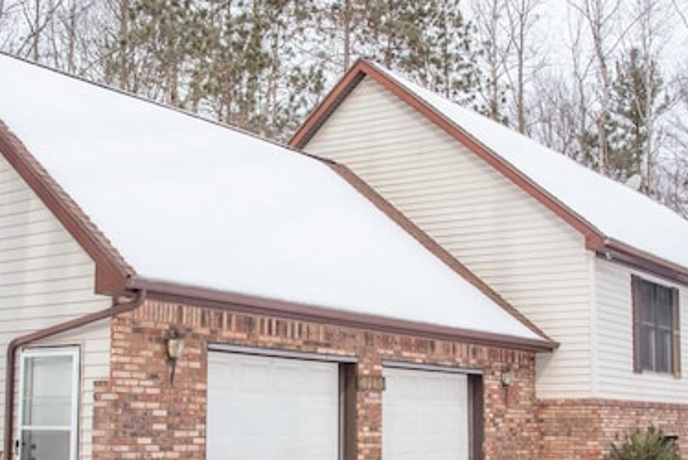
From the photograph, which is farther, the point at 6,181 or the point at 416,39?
the point at 416,39

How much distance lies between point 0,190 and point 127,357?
2800 millimetres

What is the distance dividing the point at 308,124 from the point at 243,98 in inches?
397

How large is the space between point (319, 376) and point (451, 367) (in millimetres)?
2831

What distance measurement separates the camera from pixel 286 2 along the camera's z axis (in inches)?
1255

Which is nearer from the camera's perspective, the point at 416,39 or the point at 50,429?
the point at 50,429

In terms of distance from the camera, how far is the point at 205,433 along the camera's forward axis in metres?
11.5

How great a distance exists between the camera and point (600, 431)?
675 inches

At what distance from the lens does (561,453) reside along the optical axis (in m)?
17.3

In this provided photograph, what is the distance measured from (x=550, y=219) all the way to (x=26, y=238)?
9.17 meters

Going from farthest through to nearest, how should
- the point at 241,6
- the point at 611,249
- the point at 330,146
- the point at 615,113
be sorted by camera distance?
the point at 615,113 → the point at 241,6 → the point at 330,146 → the point at 611,249

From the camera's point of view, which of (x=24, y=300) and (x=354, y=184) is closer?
(x=24, y=300)

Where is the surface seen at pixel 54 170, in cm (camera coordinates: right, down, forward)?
(-315, -65, 1182)

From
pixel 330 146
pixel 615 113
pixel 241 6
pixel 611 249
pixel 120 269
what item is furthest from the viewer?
pixel 615 113

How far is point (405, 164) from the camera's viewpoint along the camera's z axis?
65.3 feet

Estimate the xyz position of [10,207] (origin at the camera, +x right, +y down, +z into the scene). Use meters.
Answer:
(-3.69, -0.26, 11.98)

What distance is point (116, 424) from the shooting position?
10555mm

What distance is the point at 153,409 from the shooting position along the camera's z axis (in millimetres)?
10931

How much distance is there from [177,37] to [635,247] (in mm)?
15457

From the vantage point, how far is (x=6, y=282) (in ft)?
38.8

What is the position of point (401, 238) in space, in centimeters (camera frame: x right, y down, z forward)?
(95, 14, 1813)

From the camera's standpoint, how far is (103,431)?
10.5 meters

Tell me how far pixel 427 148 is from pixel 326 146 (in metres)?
2.23
